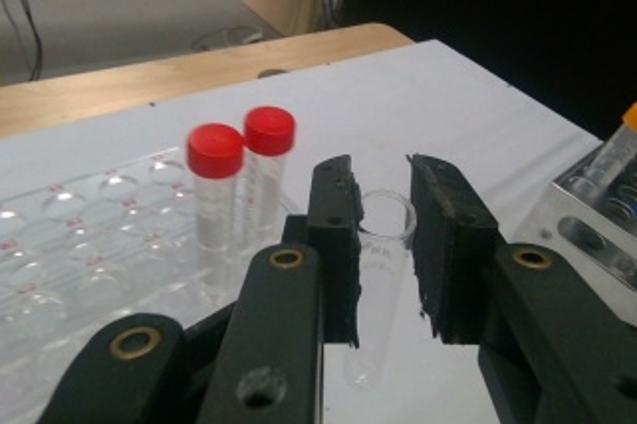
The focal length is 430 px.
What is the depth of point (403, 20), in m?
1.309
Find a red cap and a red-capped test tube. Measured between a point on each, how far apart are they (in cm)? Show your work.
Red cap: pixel (268, 121), depth: about 17.2 cm
Red-capped test tube: pixel (215, 141), depth: about 15.8 cm
Offset across the image: about 2.0 cm
Depth offset = 17.2 - 15.8 = 1.4 cm
Straight-line distance = sqrt(offset across the image^2 + depth offset^2) = sqrt(2.0^2 + 1.4^2) = 2.4 cm
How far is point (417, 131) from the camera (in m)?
0.423
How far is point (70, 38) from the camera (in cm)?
170.3
